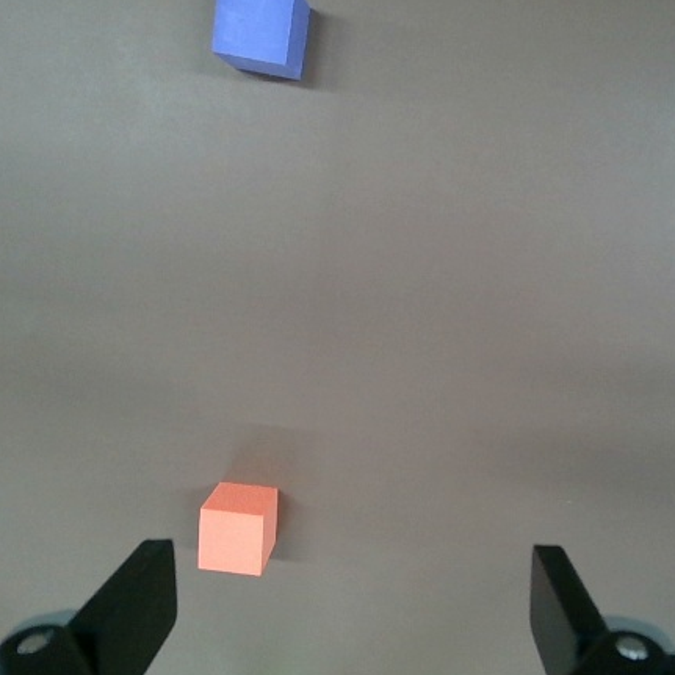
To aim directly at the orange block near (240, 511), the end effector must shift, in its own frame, down.
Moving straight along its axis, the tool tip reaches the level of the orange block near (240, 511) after 38.7 centimetres.
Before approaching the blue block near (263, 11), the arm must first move 9.0 centimetres to the left and 27.2 centimetres up.
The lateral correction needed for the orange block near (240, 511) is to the left.
